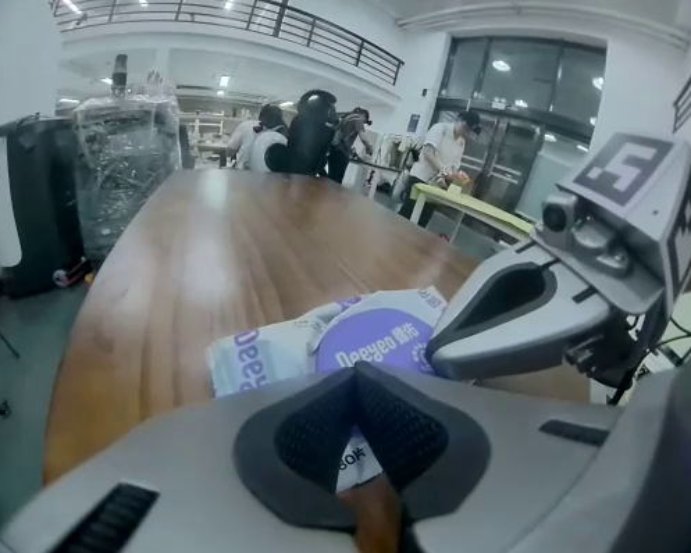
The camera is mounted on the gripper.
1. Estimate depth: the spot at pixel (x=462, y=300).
Roughly 0.132 m.
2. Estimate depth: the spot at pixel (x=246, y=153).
Roughly 1.042 m.
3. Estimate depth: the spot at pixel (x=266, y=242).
Roughly 0.271 m.
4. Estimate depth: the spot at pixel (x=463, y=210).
Roughly 1.228 m.
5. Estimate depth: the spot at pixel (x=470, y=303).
Roughly 0.125 m.
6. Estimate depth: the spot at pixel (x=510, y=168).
Roughly 3.013 m.
